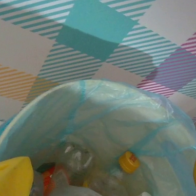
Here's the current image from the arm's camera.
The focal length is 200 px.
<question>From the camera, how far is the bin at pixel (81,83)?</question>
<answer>8.7 in, roughly.</answer>
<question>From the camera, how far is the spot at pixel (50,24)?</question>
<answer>10.9 in, roughly.</answer>
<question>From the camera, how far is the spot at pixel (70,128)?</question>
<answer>11.8 in, roughly.</answer>
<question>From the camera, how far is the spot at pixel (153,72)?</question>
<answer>14.3 in, roughly.</answer>
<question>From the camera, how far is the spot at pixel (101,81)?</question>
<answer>9.2 in, roughly.</answer>
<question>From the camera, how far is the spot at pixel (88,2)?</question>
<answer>9.9 in, roughly.</answer>
